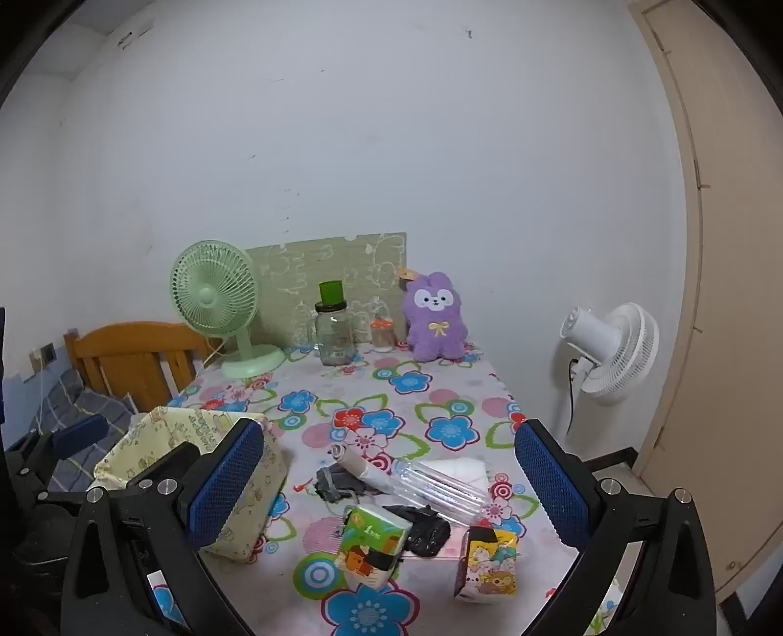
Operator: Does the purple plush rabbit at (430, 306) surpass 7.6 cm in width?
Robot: yep
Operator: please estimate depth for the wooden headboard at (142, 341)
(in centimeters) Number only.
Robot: 77.7
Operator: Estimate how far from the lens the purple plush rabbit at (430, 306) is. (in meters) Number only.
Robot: 0.683
